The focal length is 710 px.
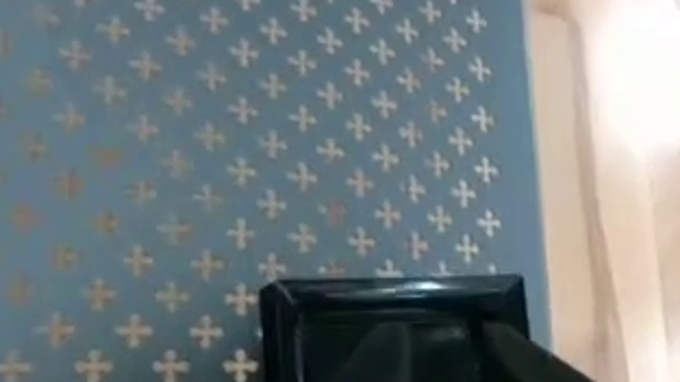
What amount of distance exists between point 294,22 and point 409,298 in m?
0.083

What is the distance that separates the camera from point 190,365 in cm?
16.3

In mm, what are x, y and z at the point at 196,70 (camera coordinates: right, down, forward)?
(-35, -30, 183)

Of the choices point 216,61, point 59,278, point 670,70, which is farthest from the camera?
point 670,70

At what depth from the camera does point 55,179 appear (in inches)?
6.48

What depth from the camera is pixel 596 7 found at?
1.551ft

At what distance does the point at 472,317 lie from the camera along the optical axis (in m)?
0.169

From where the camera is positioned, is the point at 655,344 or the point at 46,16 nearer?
the point at 46,16

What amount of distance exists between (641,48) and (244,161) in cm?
38.8

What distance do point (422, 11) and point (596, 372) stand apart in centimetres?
27.2

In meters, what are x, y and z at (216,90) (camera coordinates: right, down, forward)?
(-0.031, -0.025, 0.183)

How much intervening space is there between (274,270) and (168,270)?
0.025 m

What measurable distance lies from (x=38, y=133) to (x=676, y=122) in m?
0.430

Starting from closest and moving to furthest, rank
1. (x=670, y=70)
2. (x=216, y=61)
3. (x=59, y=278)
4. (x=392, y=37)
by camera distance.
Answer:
(x=59, y=278) < (x=216, y=61) < (x=392, y=37) < (x=670, y=70)

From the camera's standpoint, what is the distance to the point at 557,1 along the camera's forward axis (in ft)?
1.509

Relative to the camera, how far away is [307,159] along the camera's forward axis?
7.37 inches

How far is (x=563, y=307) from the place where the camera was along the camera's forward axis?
15.74 inches

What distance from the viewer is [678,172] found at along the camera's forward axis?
462mm

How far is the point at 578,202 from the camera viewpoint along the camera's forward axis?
42.3 cm

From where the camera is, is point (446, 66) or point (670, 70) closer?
point (446, 66)

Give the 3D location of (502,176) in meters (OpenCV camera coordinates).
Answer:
(0.049, -0.004, 0.209)
